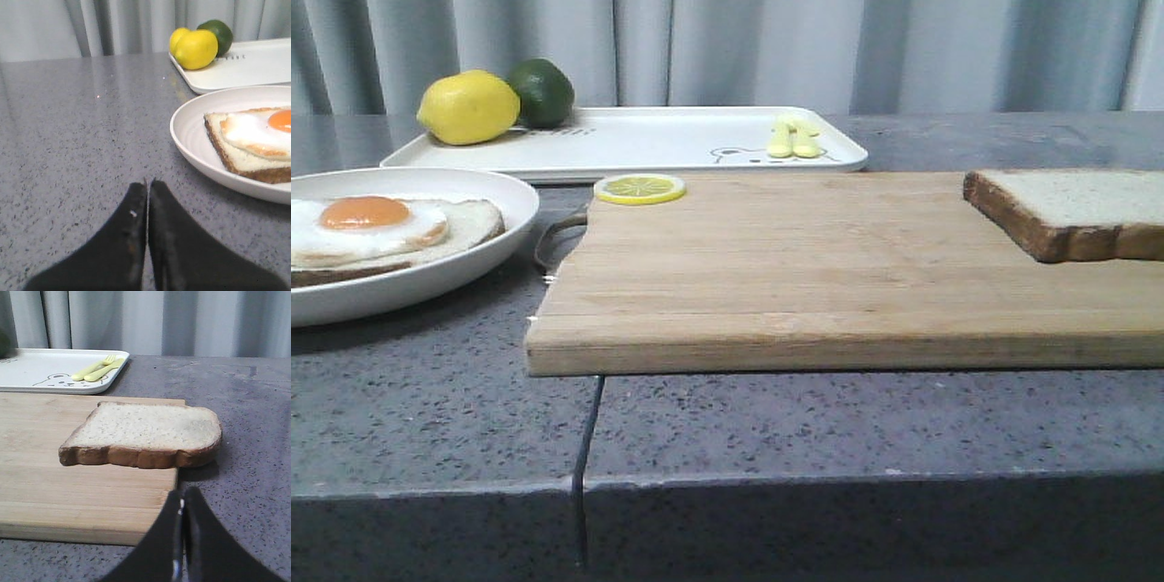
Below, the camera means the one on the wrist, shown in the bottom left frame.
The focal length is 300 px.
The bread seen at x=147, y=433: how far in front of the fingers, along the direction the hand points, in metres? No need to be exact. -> 0.16m
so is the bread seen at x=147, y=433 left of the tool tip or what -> Yes
